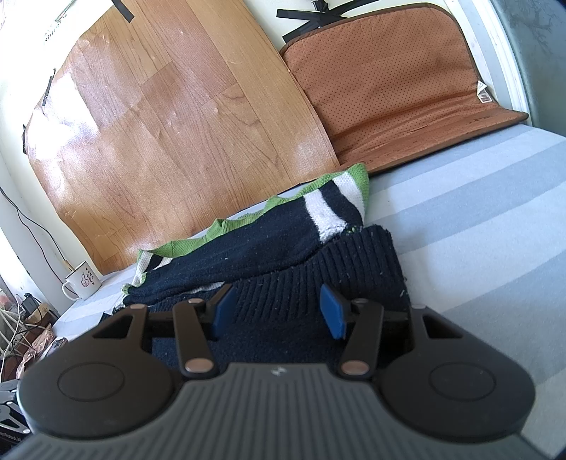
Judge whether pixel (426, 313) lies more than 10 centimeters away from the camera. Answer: Nope.
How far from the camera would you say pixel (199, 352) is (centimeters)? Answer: 6.4
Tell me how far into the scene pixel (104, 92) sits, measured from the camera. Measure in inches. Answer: 16.6
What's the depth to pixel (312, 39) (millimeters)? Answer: 343
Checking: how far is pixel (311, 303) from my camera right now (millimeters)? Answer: 133
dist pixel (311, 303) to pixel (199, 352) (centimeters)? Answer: 7.9
